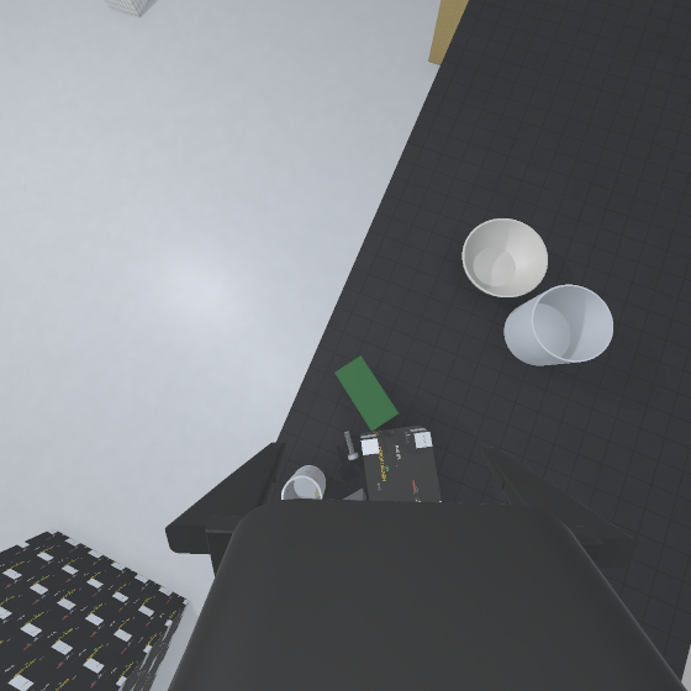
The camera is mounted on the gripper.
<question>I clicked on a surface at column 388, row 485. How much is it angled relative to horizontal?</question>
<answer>~0°.</answer>
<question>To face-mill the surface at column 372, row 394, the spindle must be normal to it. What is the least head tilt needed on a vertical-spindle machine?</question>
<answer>~0°.</answer>
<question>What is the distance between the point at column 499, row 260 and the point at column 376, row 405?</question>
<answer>~13in.</answer>
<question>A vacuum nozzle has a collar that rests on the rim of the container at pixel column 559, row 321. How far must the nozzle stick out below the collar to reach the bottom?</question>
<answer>~3in.</answer>
